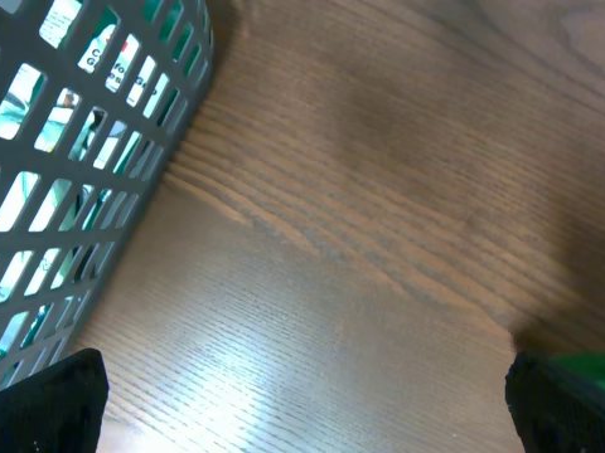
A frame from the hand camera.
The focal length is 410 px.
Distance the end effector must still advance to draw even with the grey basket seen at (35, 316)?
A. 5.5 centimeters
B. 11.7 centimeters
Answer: B.
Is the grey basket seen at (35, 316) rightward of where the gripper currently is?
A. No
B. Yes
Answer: A.
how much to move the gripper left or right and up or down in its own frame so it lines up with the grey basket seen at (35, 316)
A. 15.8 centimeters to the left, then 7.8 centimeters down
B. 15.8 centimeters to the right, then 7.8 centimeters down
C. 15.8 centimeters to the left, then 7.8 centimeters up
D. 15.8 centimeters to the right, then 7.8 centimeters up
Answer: A.
